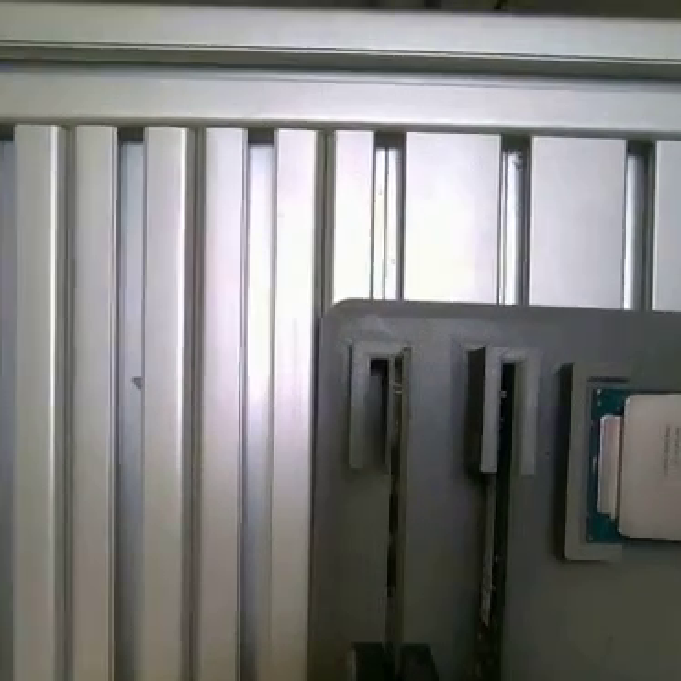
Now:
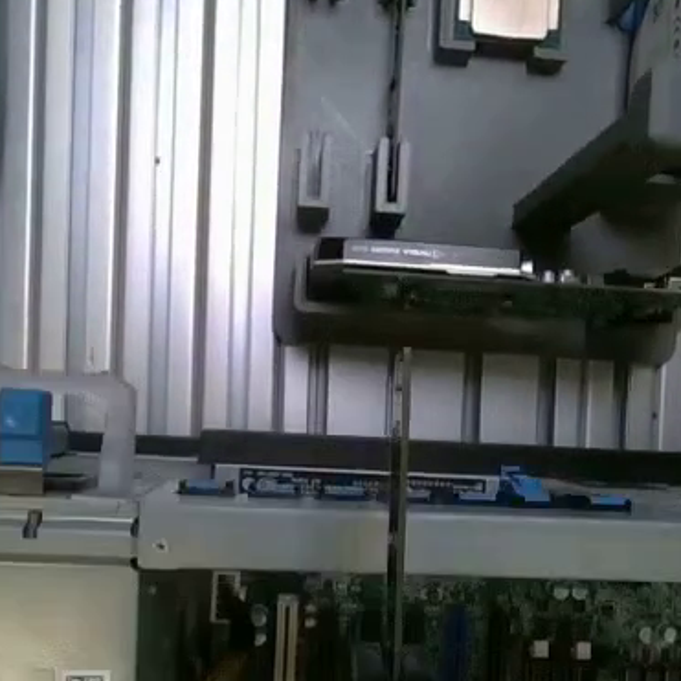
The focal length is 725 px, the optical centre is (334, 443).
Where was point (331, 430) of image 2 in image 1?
out of view
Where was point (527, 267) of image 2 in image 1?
out of view
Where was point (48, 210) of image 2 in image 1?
out of view
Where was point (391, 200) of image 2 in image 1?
out of view
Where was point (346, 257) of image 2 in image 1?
out of view
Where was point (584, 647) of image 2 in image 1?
out of view
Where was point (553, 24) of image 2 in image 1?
out of view
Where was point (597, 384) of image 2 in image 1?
out of view
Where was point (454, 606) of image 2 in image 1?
out of view
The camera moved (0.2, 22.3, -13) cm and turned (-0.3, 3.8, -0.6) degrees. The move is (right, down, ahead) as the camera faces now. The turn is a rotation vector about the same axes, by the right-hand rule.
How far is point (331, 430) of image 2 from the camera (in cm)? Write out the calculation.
Same point in image 1: out of view, so can't triangulate
Depth ≈ 36.7 cm
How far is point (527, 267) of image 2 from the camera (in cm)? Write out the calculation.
Same point in image 1: out of view, so can't triangulate
Depth ≈ 29.0 cm
